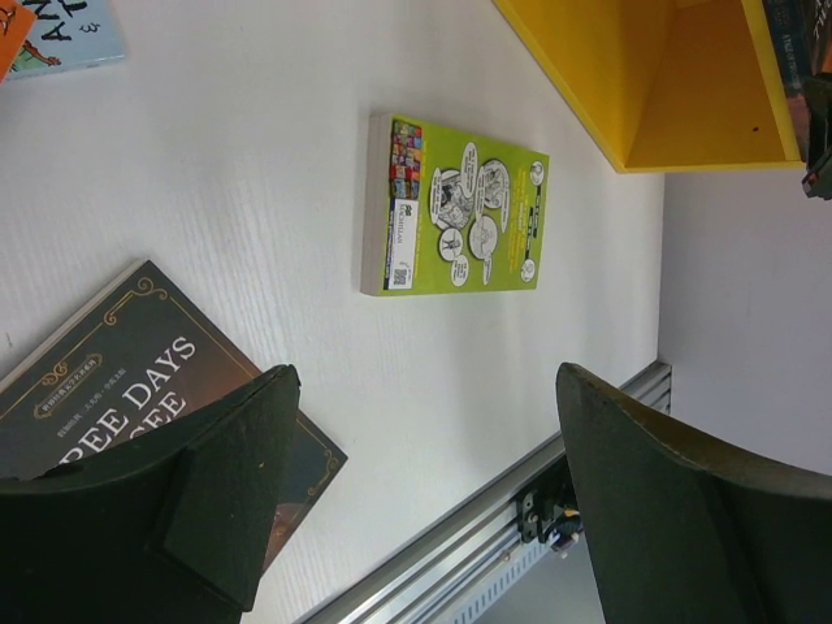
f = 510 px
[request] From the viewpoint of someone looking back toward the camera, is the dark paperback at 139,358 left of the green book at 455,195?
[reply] no
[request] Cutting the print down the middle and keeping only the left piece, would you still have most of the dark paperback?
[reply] yes
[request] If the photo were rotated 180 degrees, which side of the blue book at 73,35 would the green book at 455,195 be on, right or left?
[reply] left
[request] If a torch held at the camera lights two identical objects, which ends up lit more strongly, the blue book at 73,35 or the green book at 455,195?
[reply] the blue book
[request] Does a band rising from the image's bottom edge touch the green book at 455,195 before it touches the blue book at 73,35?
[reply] yes
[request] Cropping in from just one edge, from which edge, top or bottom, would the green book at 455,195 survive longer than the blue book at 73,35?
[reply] top
